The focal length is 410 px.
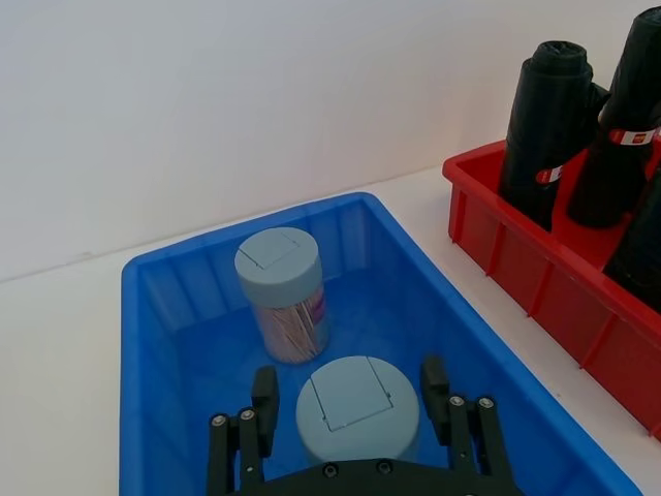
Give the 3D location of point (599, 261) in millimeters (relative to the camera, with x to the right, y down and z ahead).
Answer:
(212, 16, 320)

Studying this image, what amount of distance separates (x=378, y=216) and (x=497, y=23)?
9.81 inches

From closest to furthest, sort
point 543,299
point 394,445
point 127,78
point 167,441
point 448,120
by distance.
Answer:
point 394,445
point 167,441
point 543,299
point 127,78
point 448,120

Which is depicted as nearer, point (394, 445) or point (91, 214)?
point (394, 445)

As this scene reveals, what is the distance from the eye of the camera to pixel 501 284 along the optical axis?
0.312 metres

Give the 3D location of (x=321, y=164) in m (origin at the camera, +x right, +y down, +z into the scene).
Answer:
(-0.011, -0.077, 0.404)

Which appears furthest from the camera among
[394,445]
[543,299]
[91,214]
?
[91,214]

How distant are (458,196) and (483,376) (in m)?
0.160

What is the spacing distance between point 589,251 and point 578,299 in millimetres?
113

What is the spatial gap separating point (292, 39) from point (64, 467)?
331 mm

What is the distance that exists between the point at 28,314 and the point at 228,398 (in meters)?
0.194

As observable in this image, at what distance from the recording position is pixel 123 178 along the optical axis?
34.0 centimetres

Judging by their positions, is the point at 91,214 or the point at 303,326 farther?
the point at 91,214

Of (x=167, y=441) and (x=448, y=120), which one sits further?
(x=448, y=120)

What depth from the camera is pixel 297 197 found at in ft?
1.370

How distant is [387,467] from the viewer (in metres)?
0.130

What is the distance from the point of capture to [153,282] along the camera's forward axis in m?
0.259

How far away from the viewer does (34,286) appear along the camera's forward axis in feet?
1.131

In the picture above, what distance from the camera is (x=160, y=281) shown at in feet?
0.858

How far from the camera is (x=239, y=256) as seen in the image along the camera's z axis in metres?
0.229

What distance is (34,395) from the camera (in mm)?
270

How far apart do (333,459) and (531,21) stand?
425 mm

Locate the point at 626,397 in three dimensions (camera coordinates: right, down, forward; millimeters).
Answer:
(168, 88, 230)
